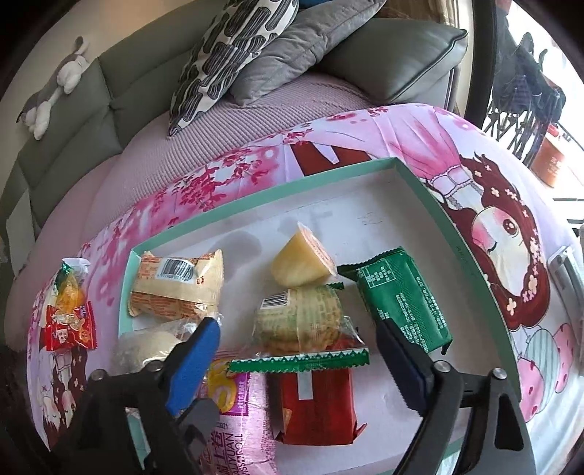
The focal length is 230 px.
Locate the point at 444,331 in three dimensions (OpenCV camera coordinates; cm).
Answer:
(8.8, 4.4, 10.7)

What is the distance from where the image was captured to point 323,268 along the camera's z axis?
140 mm

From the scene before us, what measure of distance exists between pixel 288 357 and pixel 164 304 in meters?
0.119

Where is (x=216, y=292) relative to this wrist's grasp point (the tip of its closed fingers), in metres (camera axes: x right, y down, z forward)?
(-0.064, -0.009, 0.039)

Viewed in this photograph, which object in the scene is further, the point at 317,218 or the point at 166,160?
the point at 166,160

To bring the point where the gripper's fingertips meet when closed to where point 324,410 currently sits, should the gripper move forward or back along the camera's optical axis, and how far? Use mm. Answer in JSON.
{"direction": "back", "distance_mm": 26}

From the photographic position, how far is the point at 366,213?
190 millimetres

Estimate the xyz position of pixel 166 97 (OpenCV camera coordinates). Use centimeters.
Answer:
(-47.5, -58.6, 56.2)

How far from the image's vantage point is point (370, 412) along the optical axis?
115mm

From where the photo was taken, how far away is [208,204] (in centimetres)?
23.8

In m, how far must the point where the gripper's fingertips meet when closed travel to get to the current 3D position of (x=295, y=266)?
0.036

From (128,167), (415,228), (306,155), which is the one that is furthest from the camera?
(128,167)

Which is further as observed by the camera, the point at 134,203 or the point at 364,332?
the point at 134,203

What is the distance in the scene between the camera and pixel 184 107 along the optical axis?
1.102 ft

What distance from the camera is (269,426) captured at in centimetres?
10.7

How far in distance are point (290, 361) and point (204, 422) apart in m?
0.055

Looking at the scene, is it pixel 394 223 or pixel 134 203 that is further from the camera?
pixel 134 203

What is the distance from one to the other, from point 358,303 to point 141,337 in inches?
6.25

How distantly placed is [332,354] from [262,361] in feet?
0.117

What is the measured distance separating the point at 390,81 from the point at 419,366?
436 millimetres

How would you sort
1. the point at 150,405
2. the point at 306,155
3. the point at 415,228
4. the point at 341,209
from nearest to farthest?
the point at 150,405 < the point at 415,228 < the point at 341,209 < the point at 306,155

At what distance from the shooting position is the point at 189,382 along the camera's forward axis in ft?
0.233

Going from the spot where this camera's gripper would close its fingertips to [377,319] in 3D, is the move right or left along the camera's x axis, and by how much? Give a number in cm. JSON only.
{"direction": "right", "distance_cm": 4.8}

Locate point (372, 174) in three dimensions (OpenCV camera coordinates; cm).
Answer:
(7.2, -7.9, 19.3)

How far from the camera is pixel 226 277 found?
187 mm

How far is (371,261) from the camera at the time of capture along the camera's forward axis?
14.1 cm

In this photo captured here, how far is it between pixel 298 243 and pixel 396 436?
0.149m
